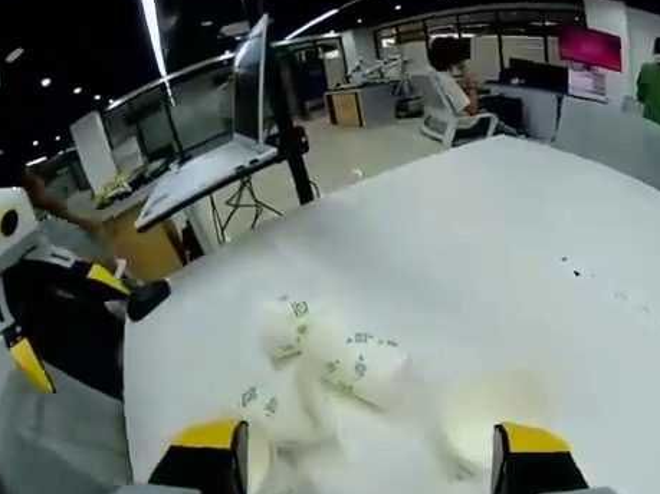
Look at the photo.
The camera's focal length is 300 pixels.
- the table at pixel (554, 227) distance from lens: 16.0 in
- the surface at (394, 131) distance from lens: 160.0 in
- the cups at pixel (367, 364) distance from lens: 9.0 in
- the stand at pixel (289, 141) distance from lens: 24.4 in
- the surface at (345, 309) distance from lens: 14.3 in
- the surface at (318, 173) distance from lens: 119.4 in
